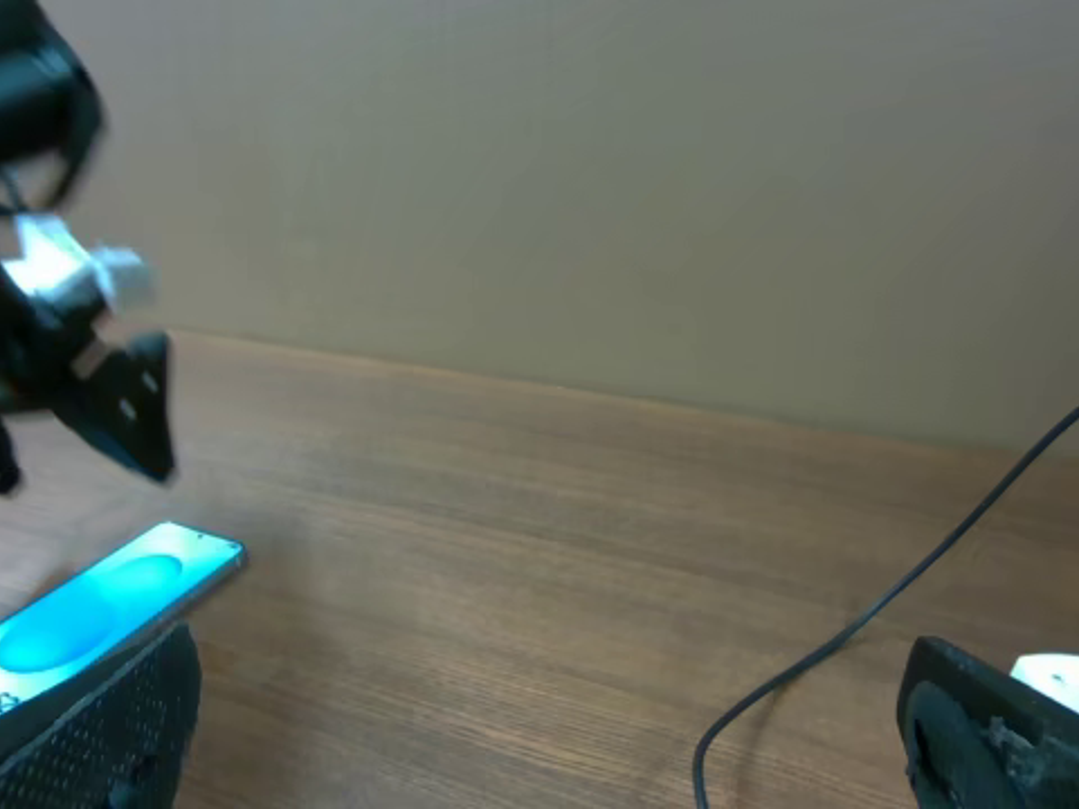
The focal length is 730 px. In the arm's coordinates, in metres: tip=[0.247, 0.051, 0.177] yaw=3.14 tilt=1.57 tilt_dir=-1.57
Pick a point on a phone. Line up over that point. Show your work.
Phone: at (165, 569)
Spot straight below the gripper: below the image
Offset right in the image ~ -0.203 m
Offset up in the image ~ 0.247 m
Image right, in the arm's axes = (cos(yaw), sin(yaw)) = (cos(3.14), sin(3.14)) = (-1.000, 0.002)
Image up, in the arm's axes = (-sin(yaw), cos(yaw)) = (-0.002, -1.000)
Move = offset right * image right + offset up * image up = -0.203 * (-1.000, 0.002) + 0.247 * (-0.002, -1.000) = (0.203, -0.247) m
New position = tip + move = (0.247, 0.051) + (0.203, -0.247) = (0.450, -0.196) m
Distance to move = sqrt(0.203**2 + (-0.247)**2) = 0.320 m
Lined up to begin with (within 0.02 m)? 0.320 >= 0.02, so no
